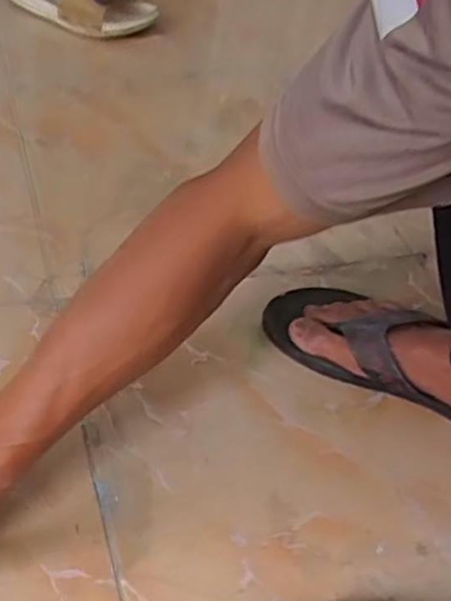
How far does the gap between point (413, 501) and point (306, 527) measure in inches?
3.85

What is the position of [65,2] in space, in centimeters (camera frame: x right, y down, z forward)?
(-24.4, -43.2, 98.4)

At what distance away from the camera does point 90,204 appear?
2.405 ft

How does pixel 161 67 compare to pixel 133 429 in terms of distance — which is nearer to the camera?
pixel 133 429

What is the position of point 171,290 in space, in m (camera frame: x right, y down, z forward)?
(-0.036, -0.004, 0.403)

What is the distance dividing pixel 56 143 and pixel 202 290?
0.491 m

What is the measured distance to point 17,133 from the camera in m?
0.823

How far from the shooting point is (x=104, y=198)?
74.6 cm

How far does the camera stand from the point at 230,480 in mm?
522

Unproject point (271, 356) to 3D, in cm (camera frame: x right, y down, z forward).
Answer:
(4.2, 5.8, 63.3)

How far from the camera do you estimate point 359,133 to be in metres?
0.324

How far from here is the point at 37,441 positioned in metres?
0.401

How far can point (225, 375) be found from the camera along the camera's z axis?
1.985ft

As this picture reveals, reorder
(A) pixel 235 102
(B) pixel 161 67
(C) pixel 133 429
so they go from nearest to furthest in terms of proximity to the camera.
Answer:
(C) pixel 133 429, (A) pixel 235 102, (B) pixel 161 67

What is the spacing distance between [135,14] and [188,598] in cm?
87.4

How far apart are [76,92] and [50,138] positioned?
0.407 feet

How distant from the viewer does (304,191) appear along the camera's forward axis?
34.5cm

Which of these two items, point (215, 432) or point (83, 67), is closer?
point (215, 432)

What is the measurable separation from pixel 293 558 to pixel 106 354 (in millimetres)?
227

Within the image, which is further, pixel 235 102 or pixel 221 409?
pixel 235 102

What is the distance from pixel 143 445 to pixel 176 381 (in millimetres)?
79

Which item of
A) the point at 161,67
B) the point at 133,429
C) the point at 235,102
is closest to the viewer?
the point at 133,429

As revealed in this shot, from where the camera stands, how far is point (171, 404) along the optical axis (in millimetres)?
563
